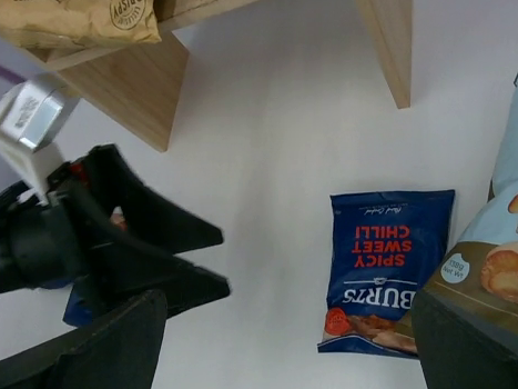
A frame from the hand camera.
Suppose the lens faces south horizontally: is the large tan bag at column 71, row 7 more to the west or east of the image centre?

East.

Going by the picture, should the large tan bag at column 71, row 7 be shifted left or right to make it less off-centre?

Right.

